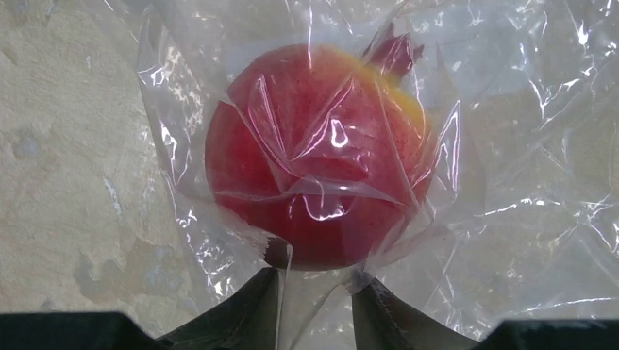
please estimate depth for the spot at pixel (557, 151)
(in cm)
18 centimeters

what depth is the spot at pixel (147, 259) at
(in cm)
18 centimeters

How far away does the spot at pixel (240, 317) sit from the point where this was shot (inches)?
4 inches

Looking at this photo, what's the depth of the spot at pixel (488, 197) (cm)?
18 centimeters

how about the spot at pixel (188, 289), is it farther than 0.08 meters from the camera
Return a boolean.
true

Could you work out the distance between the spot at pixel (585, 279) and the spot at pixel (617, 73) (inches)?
4 inches

